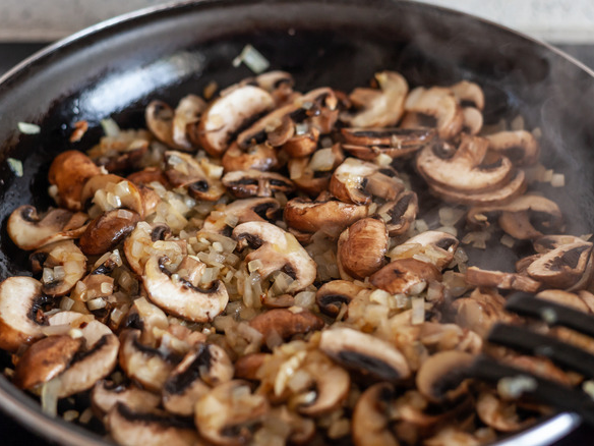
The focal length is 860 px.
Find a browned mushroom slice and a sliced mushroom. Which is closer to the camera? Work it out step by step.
Browned mushroom slice: pixel (463, 166), depth: about 34.8 cm
Sliced mushroom: pixel (364, 353), depth: about 27.9 cm
Comparison: 27.9 < 34.8
Answer: sliced mushroom
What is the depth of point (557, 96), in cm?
36.6
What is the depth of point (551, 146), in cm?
36.6
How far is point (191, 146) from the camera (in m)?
0.387
